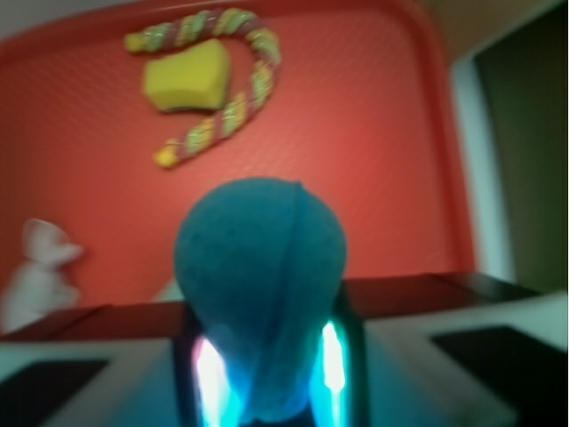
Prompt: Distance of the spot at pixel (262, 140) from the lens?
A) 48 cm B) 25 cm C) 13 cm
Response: B

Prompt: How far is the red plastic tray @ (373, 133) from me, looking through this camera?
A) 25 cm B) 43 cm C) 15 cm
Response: A

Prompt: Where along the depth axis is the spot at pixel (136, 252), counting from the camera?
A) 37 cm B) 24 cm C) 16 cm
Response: B

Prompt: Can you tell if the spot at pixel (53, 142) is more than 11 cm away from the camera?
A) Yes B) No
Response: A

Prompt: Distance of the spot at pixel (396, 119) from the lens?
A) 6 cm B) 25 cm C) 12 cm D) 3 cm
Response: B

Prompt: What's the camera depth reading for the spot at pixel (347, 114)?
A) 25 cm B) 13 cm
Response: A

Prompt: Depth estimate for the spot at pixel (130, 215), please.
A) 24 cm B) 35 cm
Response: A

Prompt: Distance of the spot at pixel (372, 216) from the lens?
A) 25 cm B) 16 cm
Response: A

